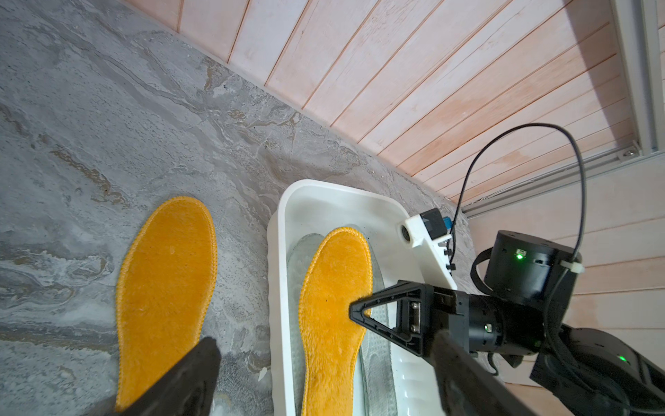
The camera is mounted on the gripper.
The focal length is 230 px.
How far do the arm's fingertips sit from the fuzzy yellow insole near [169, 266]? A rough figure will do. 8in
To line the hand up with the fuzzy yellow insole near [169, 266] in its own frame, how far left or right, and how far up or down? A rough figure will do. left by 6in, down by 2in
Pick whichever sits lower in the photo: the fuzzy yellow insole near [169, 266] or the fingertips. the fingertips
